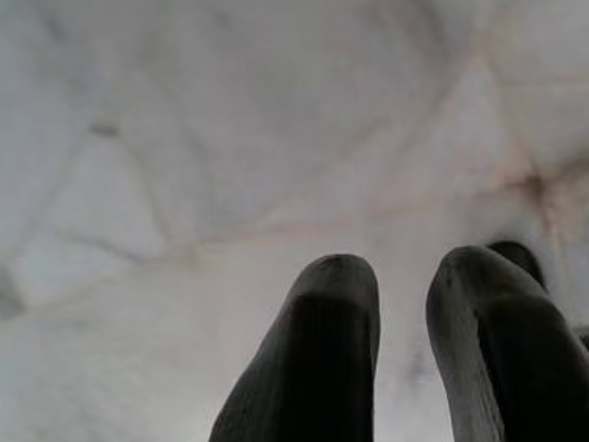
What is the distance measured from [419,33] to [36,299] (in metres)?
0.523

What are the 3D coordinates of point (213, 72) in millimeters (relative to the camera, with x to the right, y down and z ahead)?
(-85, -158, 692)

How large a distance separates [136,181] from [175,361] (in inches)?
7.92

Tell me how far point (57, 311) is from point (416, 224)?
16.71 inches

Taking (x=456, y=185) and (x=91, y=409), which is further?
(x=91, y=409)

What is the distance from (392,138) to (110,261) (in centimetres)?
34.3

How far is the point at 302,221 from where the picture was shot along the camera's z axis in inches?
26.06

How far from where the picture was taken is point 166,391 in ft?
2.341

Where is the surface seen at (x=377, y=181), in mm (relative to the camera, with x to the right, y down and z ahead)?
(84, -39, 639)

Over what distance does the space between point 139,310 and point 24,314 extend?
0.506 ft

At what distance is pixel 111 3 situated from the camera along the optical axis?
2.544 ft

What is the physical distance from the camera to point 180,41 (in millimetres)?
712

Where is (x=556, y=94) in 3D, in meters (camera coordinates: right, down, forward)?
(0.252, -0.122, 0.591)

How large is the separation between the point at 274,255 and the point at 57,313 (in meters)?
0.273

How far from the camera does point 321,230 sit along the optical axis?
656mm

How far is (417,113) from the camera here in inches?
24.68

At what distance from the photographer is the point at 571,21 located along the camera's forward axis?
58.7cm

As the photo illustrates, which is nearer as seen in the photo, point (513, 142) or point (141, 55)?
point (513, 142)

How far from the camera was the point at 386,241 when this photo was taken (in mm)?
637

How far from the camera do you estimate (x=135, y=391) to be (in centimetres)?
72.5
